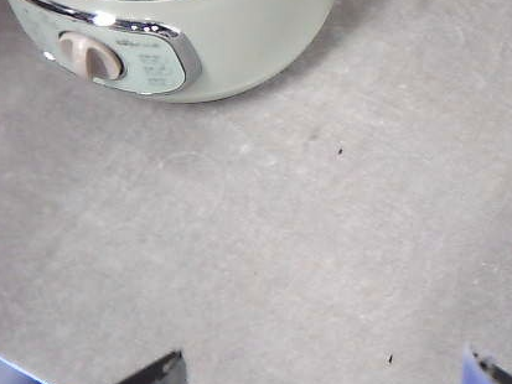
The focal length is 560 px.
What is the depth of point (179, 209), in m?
0.424
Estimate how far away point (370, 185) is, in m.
0.436
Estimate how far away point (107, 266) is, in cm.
41.2
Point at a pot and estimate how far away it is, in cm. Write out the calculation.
Location: (236, 39)
Edge pixels: (26, 33), (317, 33)
Apparent size = 317 - 26 = 291 px
Real size ≈ 19.9 cm
Depth = focal length · real size / apparent size = 560 · 19.9 / 291 = 38.3 cm
